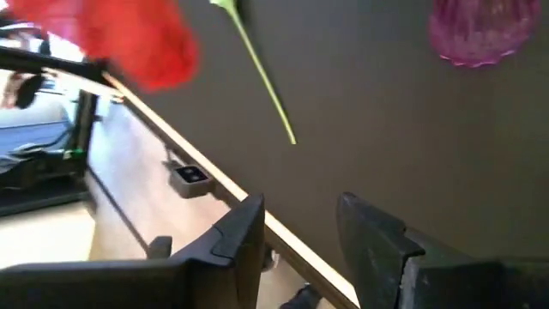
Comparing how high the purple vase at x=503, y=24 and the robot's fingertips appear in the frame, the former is higher.
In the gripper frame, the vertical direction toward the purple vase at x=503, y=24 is up.
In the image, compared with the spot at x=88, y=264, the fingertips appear higher.
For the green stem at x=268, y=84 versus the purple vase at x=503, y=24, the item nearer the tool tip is the purple vase.
